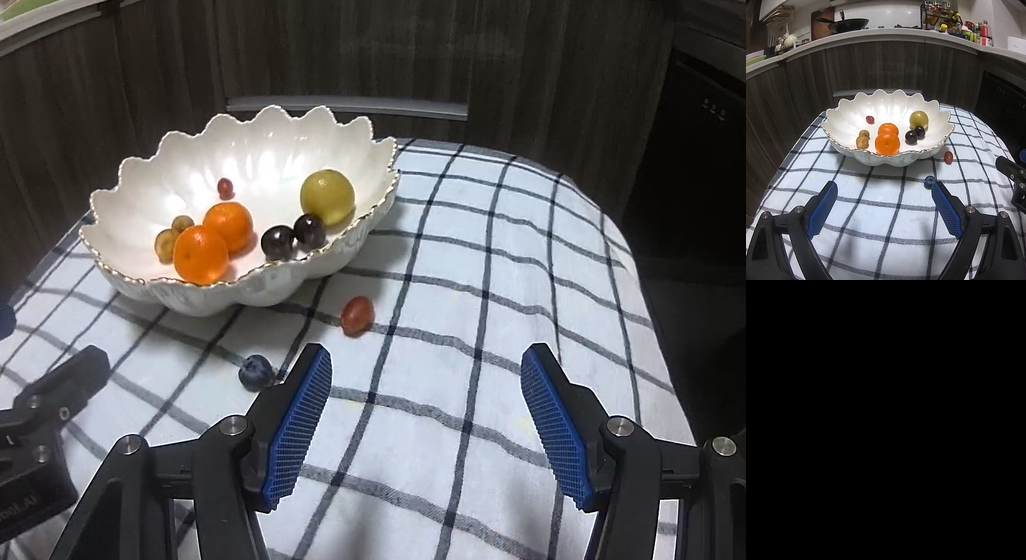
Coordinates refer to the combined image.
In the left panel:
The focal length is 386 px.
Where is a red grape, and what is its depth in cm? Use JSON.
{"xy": [357, 316], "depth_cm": 24.4}
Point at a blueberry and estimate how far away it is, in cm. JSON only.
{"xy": [256, 372], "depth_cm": 20.3}
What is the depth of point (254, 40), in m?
0.705
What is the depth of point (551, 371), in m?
0.096
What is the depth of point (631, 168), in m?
0.769
